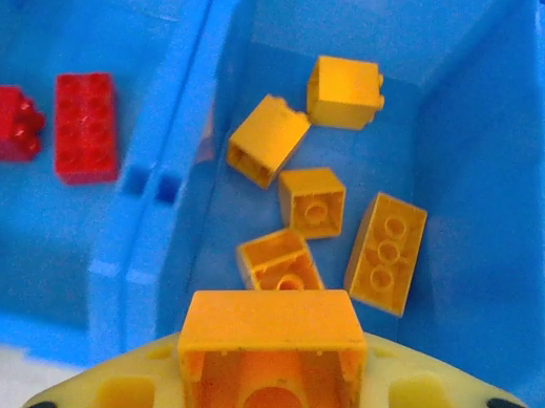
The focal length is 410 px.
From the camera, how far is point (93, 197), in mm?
240
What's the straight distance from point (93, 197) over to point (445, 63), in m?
0.233
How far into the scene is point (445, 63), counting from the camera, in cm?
26.3
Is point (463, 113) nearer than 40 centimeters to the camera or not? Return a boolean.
true
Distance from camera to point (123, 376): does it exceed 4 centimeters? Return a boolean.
true
